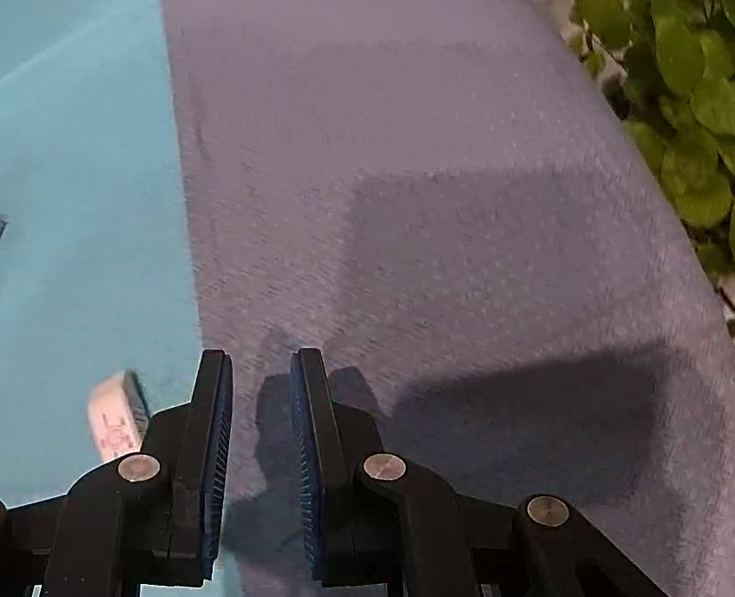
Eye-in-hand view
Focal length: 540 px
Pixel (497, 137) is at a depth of 16 cm.
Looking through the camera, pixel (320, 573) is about 8 cm away.
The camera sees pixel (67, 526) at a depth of 6 cm.
